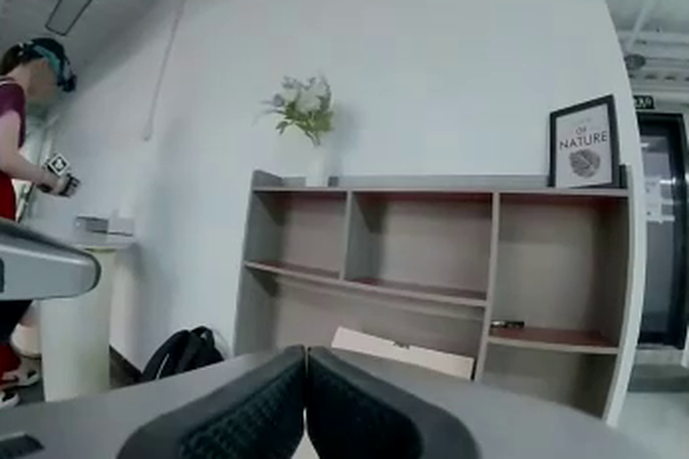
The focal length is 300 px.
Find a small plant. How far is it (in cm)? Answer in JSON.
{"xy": [302, 104], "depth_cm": 78.9}
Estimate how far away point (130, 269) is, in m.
1.43
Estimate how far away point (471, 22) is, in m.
0.73
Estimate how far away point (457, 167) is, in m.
0.70
